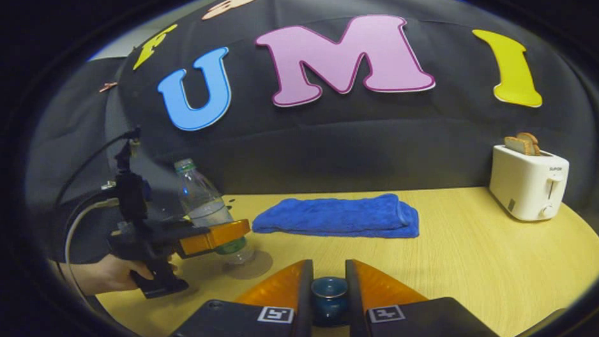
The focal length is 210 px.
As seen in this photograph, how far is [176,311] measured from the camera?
0.228 metres

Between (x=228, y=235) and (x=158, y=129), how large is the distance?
743mm

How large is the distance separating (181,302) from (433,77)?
720 millimetres

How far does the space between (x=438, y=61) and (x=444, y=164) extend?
0.995 feet

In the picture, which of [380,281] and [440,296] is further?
[440,296]

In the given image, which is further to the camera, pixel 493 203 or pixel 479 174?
pixel 479 174

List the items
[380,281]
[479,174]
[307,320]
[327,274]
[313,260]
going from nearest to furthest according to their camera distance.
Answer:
1. [307,320]
2. [380,281]
3. [327,274]
4. [313,260]
5. [479,174]

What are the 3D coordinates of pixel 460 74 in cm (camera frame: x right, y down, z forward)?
(34.4, -26.9, 32.9)

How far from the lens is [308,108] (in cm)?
51.5

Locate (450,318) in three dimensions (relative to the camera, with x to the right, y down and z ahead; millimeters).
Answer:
(57, 62, 43)

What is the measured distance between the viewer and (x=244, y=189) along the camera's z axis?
0.765 meters

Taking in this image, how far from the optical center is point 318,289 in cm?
9.8

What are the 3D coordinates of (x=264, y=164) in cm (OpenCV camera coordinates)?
(-11.0, -1.5, 66.2)

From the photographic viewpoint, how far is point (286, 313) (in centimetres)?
6.3

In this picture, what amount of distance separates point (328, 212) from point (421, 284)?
26.9 cm

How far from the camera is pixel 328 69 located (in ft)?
1.450

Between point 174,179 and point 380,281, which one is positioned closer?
point 380,281

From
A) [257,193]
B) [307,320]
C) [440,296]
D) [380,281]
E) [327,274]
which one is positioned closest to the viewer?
[307,320]

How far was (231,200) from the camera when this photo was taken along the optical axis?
79.8 cm

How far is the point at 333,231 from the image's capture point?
39.9cm

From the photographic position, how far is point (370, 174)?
1.817 feet

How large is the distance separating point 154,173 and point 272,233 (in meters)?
0.828

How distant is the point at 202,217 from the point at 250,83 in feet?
1.382
